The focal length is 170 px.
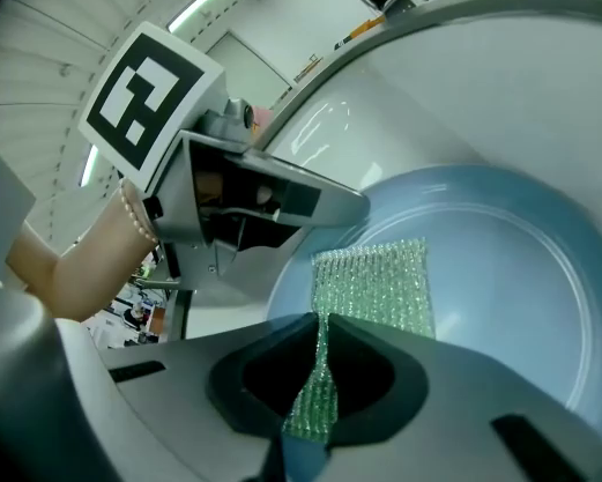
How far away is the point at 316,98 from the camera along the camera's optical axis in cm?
16.8

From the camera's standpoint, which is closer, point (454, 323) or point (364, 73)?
point (454, 323)

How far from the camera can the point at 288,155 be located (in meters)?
0.184

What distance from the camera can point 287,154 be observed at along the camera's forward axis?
7.26 inches

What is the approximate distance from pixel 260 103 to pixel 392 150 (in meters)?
4.488

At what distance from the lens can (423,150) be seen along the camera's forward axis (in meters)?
0.108

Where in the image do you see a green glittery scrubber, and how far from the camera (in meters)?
(377, 287), 0.113 meters

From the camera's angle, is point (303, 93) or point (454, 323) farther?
point (303, 93)

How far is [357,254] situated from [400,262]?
0.032 meters

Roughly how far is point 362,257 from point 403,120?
123mm

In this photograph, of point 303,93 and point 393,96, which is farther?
point 303,93

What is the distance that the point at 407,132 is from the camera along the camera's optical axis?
11.3cm

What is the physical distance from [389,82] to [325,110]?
3.00 inches

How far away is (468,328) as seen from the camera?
0.263 ft

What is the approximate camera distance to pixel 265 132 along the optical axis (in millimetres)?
186

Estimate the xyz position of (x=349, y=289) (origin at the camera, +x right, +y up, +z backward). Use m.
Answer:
(0.034, -0.035, -0.118)

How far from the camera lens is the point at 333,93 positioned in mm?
160

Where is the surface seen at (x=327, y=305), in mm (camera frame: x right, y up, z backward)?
(18, -46, -119)
